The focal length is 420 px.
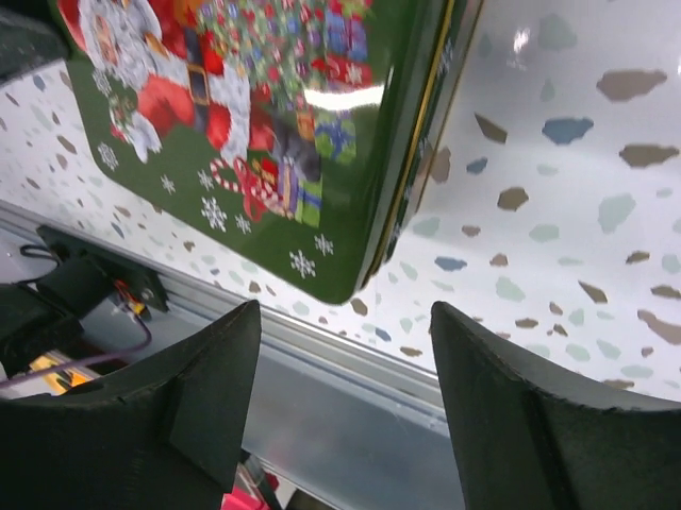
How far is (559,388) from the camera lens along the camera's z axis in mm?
74

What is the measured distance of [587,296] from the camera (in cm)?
22.5

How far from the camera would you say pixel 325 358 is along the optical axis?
40.7cm

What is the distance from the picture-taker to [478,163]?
20.3 cm

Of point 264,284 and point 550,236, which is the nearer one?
point 550,236

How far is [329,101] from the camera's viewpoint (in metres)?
0.13

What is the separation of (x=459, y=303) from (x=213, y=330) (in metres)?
0.20

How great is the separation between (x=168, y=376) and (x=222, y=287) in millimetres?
341

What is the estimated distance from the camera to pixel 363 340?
358 mm

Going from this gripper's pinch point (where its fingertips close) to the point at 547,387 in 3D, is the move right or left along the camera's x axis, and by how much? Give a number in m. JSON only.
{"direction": "right", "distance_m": 0.037}

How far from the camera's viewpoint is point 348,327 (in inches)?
14.00

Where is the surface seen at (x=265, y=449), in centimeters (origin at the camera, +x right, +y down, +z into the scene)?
(-14.7, 33.3, 73.6)

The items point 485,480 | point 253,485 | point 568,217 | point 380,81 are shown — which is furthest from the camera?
point 253,485

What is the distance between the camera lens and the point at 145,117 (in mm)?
186

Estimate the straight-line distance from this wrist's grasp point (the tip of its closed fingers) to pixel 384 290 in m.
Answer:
0.15

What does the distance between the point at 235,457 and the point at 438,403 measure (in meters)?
0.28

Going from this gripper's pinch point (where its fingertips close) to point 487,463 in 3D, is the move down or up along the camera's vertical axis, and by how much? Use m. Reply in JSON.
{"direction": "down", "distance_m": 0.027}

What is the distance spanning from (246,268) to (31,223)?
373 millimetres

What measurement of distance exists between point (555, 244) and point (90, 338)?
815mm

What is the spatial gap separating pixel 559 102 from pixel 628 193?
0.05 meters

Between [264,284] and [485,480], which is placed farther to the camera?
[264,284]

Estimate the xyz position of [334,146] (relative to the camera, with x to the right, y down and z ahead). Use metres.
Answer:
(-0.005, -0.038, 0.139)

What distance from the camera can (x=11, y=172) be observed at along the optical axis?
46.9cm

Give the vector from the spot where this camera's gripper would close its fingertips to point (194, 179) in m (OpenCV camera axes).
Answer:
(-0.070, -0.056, 0.043)

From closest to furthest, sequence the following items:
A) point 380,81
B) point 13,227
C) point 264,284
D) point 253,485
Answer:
point 380,81, point 264,284, point 13,227, point 253,485

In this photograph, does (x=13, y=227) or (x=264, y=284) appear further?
(x=13, y=227)

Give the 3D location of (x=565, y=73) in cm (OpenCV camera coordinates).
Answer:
(8.4, -7.3, 16.1)
